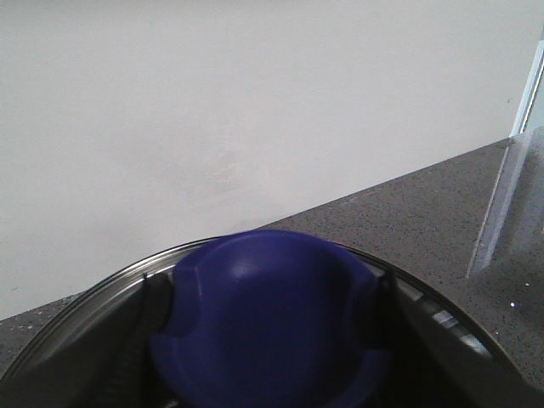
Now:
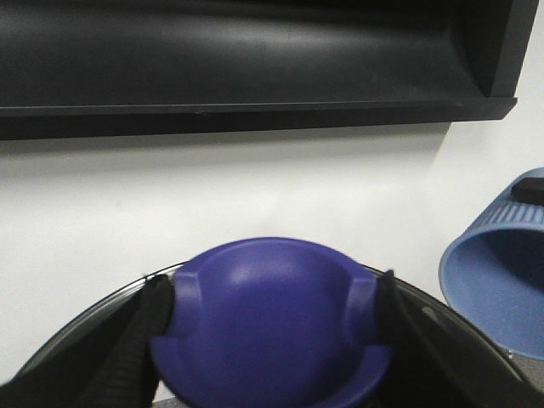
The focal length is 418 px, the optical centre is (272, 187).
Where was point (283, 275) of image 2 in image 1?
moved
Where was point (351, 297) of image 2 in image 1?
moved
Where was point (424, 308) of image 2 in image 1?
on the gripper
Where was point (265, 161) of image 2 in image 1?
out of view
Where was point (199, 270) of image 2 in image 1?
moved
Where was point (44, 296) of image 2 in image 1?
out of view
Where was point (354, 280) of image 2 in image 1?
moved
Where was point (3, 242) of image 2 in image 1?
out of view
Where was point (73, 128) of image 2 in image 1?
out of view
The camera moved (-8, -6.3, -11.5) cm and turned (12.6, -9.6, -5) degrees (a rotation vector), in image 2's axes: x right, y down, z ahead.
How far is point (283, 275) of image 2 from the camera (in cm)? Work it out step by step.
Match in image 1: it moved, so can't triangulate
Estimated depth ≈ 12.5 cm
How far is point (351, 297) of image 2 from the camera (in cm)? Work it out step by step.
Match in image 1: it moved, so can't triangulate
Estimated depth ≈ 11.0 cm
